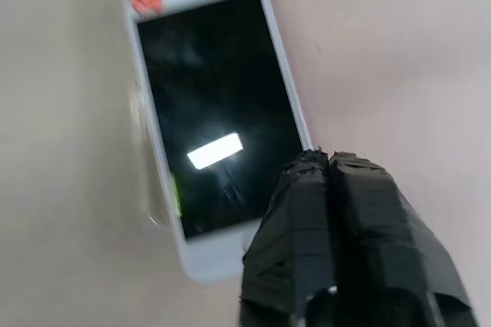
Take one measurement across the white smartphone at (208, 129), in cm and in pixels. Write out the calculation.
True size ≈ 6.1 cm
Opposite edges: (152, 143), (300, 108)
Size in pixels = sqrt((300 - 152)^2 + (143 - 108)^2) = 152 px
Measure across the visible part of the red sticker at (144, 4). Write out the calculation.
True size ≈ 1.3 cm
Opposite edges: (131, 4), (161, 4)
Size in pixels = 161 - 131 = 30 px
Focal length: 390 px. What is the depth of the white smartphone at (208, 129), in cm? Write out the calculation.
Depth = focal length * true size / size in pixels = 390 * 6.1 / 152 = 15.7 cm
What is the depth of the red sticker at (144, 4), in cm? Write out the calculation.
Depth = focal length * true size / size in pixels = 390 * 1.3 / 30 = 16.9 cm
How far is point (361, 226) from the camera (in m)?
0.06
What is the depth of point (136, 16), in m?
0.16
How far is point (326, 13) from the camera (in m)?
0.17
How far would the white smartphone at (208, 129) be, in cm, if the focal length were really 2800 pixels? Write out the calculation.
Depth = focal length * true size / size in pixels = 2800 * 6.1 / 152 = 112.4 cm
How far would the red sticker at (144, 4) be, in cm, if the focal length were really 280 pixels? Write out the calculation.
Depth = focal length * true size / size in pixels = 280 * 1.3 / 30 = 12.1 cm
